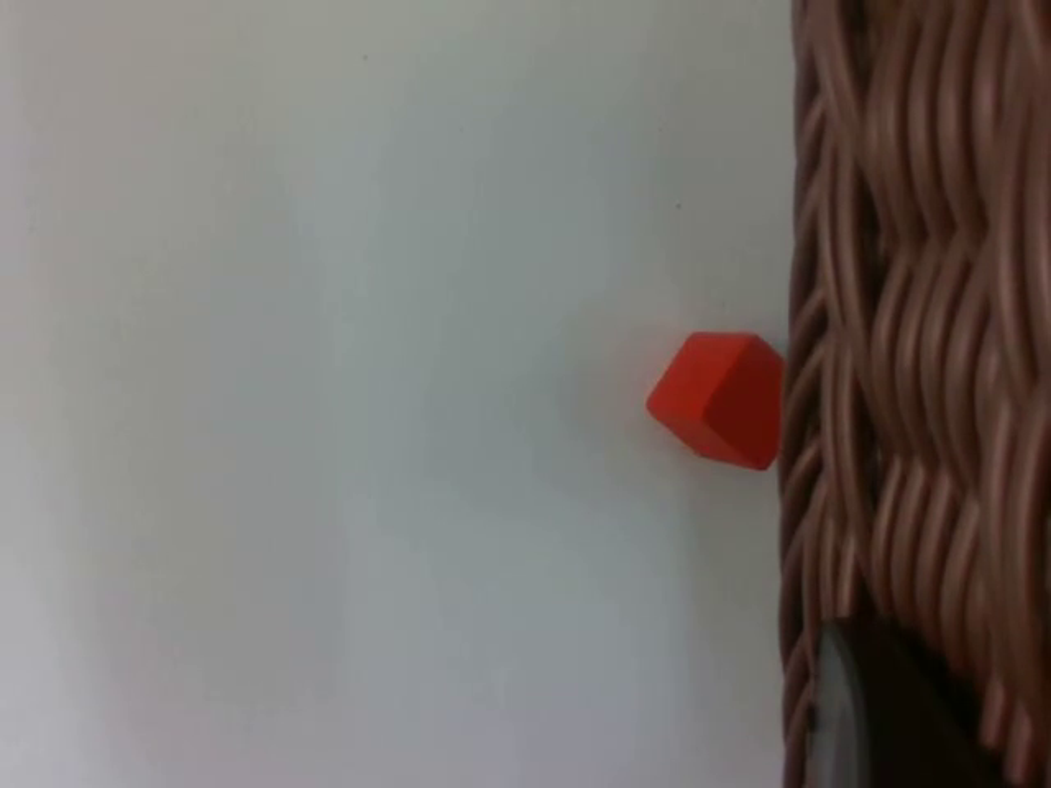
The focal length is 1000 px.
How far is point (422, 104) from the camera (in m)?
0.280
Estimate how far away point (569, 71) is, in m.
0.298
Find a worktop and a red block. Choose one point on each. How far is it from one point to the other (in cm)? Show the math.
Worktop: pixel (330, 412), depth ≈ 27.4 cm
Red block: pixel (718, 399), depth ≈ 29.5 cm
Offset across the image ≈ 10.9 cm
Depth offset = 29.5 − 27.4 = 2.1 cm
Distance = √(offset across the image² + depth offset²) = √(10.9² + 2.1²) = 11.1 cm
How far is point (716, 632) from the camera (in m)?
0.332
